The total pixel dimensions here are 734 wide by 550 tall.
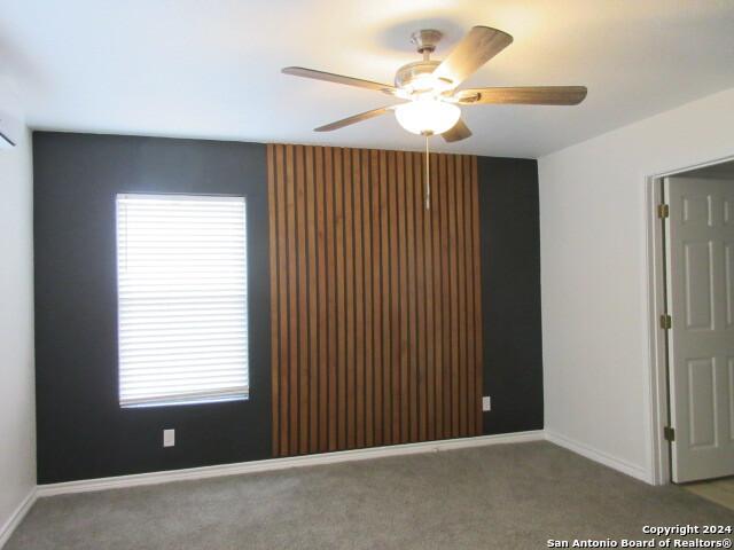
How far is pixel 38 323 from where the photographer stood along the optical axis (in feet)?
11.1

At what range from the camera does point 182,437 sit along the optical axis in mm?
3625

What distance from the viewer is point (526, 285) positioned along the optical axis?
4.45 m

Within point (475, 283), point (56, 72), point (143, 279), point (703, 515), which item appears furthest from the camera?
point (475, 283)

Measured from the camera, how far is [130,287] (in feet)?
11.7

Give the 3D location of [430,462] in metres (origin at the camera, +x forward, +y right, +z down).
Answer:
(3.87, 0.48, 1.41)

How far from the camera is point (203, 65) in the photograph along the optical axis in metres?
2.43

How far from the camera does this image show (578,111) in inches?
127

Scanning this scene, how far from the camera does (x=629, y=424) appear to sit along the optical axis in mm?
3596

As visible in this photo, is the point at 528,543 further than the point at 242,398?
No

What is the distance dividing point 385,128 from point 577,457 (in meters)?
2.84

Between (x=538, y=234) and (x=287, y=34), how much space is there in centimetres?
306

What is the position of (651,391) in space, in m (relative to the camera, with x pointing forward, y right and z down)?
(3.41, 1.89, 0.77)

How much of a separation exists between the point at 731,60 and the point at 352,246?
255cm

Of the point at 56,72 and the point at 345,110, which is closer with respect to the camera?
the point at 56,72

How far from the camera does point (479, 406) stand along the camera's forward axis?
14.0 ft

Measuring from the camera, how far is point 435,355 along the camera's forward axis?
417cm

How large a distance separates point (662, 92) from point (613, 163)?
0.84 metres

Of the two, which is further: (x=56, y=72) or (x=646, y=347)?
(x=646, y=347)

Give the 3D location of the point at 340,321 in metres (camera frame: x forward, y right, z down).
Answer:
(3.97, -0.21, 0.36)

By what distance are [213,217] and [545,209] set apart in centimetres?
274

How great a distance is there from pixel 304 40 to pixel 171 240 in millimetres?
1997

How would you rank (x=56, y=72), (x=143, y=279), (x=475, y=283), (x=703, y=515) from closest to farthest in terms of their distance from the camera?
(x=56, y=72)
(x=703, y=515)
(x=143, y=279)
(x=475, y=283)
